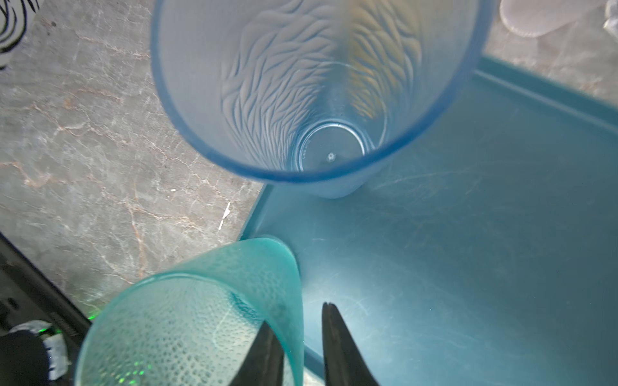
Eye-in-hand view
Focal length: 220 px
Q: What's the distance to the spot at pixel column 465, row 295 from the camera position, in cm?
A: 16.4 cm.
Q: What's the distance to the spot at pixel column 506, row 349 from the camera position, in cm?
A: 15.8 cm.
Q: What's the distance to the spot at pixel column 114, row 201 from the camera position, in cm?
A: 22.1 cm.
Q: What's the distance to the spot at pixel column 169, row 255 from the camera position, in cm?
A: 20.7 cm.
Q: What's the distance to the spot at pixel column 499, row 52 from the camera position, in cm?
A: 18.0 cm.
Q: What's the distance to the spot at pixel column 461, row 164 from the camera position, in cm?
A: 17.2 cm.
